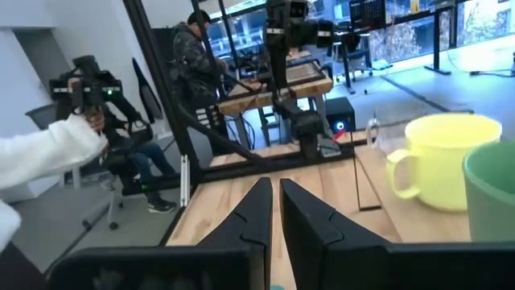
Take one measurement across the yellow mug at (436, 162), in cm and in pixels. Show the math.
Actual span ≈ 11.3 cm
Edge pixels: (419, 199), (459, 113)
Span in pixels = √((459 − 419)² + (199 − 113)²) = 95 px
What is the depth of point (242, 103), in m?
1.803
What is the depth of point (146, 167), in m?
0.924
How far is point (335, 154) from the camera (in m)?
0.754
